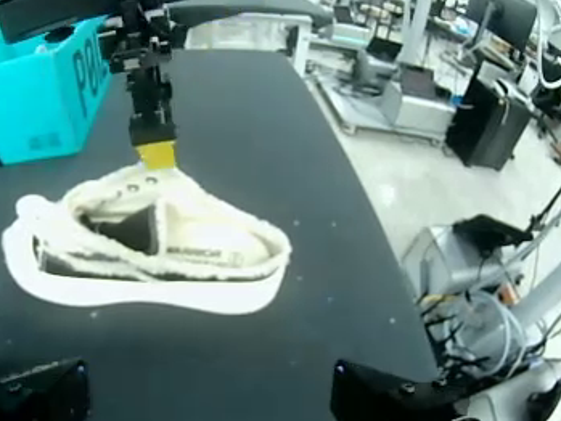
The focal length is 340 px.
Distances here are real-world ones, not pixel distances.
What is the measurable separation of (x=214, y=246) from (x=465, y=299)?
2.974 feet

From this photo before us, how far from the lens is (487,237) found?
99.0 centimetres

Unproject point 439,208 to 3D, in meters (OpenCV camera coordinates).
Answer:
(0.844, -0.032, 1.655)

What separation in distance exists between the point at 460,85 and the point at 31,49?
2.757m

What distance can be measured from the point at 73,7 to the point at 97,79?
40.6 centimetres

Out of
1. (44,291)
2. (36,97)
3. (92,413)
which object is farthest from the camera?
(36,97)

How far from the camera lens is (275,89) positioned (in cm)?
60.8

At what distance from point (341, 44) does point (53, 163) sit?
10.248 feet

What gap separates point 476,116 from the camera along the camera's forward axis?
1.869 m

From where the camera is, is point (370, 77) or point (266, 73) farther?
point (370, 77)

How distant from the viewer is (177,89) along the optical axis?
560 mm

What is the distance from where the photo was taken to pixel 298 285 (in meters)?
0.316

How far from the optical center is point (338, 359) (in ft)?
0.886

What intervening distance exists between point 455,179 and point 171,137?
2.064 metres

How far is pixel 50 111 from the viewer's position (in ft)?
1.116

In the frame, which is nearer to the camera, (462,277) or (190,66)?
(190,66)

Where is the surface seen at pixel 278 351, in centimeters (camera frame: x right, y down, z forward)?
(0.2, 11.6, 26.7)

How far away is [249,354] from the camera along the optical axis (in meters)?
0.260

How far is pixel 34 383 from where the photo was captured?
0.197 ft

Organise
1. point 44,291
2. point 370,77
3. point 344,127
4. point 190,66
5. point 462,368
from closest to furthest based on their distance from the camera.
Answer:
1. point 44,291
2. point 190,66
3. point 462,368
4. point 344,127
5. point 370,77

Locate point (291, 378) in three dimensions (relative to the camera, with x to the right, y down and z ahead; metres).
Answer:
(0.014, 0.134, 0.251)

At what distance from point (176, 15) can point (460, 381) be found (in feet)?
5.308

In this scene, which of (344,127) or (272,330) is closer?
(272,330)
